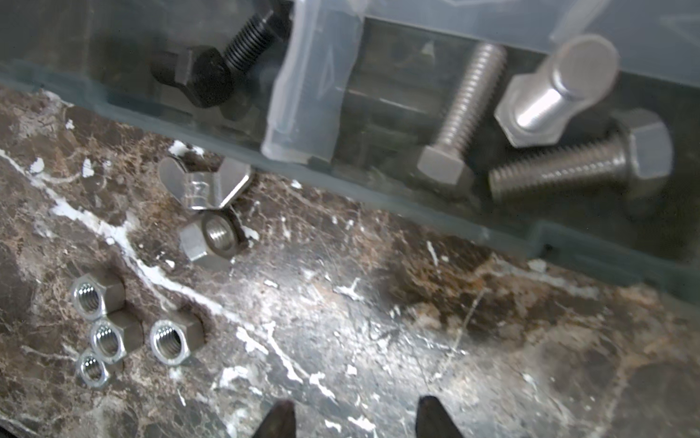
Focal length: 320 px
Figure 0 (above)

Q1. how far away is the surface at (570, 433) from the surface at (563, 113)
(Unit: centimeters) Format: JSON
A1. {"value_cm": 12.4}

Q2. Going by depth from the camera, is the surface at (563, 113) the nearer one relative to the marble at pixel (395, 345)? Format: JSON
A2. {"value": true}

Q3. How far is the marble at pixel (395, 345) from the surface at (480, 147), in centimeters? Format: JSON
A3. {"value_cm": 8.9}

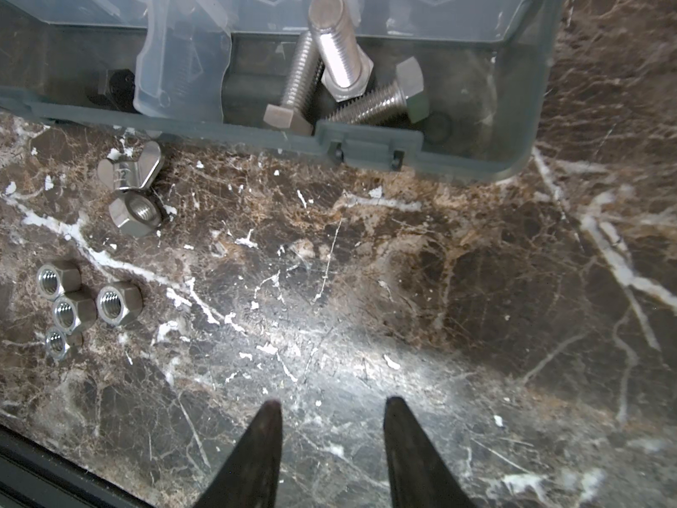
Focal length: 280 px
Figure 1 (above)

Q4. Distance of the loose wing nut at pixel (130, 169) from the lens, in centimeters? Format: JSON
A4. {"value_cm": 17.0}

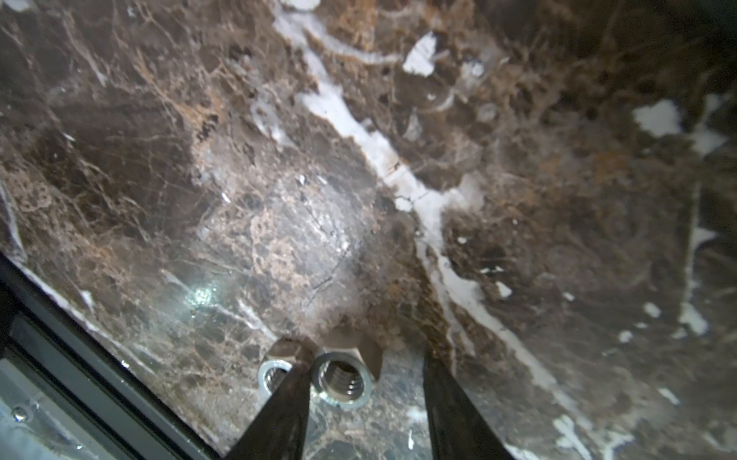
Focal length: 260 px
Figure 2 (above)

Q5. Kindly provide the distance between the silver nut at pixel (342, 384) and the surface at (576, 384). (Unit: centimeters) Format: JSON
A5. {"value_cm": 8.1}

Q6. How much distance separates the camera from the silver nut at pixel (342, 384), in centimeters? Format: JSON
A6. {"value_cm": 9.8}

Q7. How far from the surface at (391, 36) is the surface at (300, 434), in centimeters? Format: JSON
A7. {"value_cm": 11.7}

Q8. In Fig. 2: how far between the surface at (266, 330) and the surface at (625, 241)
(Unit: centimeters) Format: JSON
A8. {"value_cm": 12.8}

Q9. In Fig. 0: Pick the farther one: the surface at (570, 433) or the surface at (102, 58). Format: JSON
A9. {"value": "surface at (102, 58)"}

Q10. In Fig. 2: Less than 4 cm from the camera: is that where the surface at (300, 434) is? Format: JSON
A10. {"value": false}

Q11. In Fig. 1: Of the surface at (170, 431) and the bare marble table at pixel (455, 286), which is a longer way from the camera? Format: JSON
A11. {"value": "surface at (170, 431)"}

